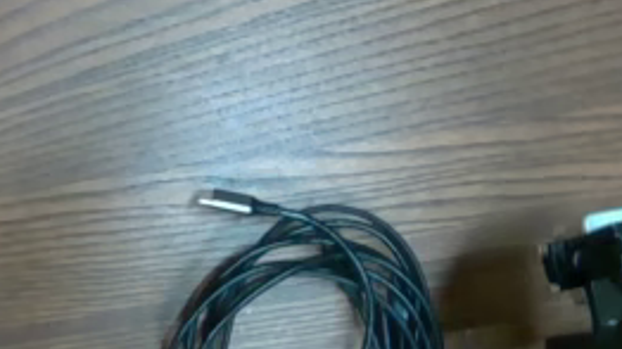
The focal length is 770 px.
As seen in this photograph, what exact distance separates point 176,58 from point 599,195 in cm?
26.1

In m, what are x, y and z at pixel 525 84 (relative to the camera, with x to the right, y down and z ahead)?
(0.123, -0.052, 0.475)

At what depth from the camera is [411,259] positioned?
1.476ft

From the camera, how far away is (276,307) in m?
0.437

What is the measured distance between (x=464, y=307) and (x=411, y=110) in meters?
0.118

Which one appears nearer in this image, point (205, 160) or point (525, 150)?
point (205, 160)

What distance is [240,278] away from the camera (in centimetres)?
42.7

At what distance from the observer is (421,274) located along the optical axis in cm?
45.0

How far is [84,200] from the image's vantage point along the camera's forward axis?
41.5 centimetres

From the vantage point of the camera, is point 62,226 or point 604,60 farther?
point 604,60

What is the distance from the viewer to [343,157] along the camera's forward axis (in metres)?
0.449

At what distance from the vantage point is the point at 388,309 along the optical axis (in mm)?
438

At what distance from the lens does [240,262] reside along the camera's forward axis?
426mm

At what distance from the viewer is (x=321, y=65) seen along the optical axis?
0.448m

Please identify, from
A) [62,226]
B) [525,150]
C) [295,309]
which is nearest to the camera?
[62,226]

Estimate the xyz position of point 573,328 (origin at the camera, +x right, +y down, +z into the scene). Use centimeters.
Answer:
(15.3, 9.2, 47.5)

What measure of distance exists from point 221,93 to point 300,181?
66 millimetres

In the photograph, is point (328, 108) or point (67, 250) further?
point (328, 108)

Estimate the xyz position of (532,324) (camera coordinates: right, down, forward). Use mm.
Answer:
(128, 88, 470)

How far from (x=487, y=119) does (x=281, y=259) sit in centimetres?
14.6

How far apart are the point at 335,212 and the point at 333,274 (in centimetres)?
3.5

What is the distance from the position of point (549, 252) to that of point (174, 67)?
0.217m

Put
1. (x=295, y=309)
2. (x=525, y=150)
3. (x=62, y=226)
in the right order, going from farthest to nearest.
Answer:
(x=525, y=150) → (x=295, y=309) → (x=62, y=226)
